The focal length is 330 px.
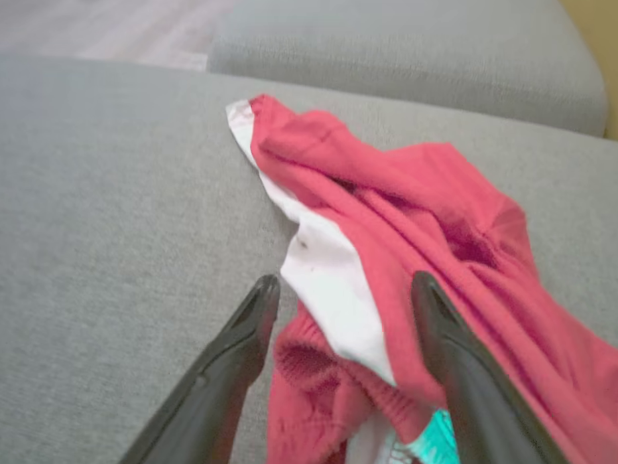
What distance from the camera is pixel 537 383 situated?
9.6cm

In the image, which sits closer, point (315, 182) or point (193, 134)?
point (315, 182)

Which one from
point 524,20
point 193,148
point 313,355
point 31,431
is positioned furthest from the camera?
point 524,20

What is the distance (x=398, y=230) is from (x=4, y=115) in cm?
33.1

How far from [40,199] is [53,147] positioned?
2.23 inches

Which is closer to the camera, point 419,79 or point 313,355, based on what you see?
point 313,355

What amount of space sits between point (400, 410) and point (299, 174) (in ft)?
0.386

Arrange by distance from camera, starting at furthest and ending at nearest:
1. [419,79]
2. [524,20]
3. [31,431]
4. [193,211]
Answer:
[524,20]
[419,79]
[193,211]
[31,431]

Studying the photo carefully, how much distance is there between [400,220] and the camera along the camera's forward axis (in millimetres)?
141

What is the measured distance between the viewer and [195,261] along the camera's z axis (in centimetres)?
17.6

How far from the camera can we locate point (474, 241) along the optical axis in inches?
5.57

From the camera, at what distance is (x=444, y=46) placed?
1.369 feet

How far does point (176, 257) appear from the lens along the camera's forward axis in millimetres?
178

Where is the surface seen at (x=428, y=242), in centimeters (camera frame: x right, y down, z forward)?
(4.9, 0.4, 13.1)

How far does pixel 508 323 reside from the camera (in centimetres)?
10.7

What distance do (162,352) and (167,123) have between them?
184 mm

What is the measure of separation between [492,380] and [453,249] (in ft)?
0.301

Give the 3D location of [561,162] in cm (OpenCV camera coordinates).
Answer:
(19.3, -5.4, 23.5)

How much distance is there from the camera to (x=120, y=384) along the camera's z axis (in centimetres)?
13.9

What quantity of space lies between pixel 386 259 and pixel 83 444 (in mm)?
137

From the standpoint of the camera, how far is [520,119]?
1.288 ft

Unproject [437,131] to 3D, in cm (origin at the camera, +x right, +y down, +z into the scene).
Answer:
(10.4, -8.0, 26.1)

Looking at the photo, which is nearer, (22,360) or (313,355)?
(313,355)
